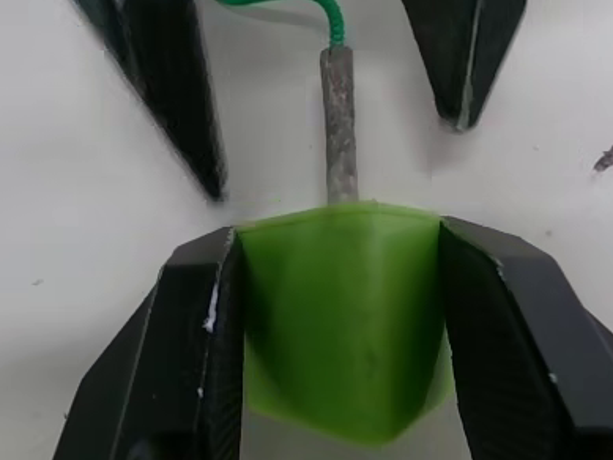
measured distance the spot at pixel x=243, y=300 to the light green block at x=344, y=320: 0.018 m.
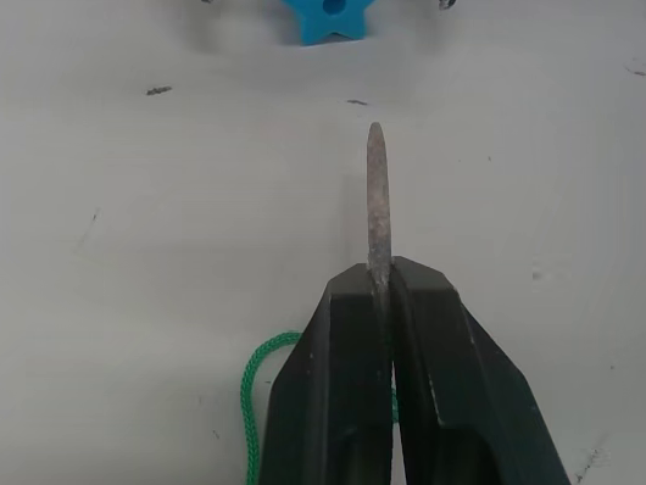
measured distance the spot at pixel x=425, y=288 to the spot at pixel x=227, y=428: 0.059 m.
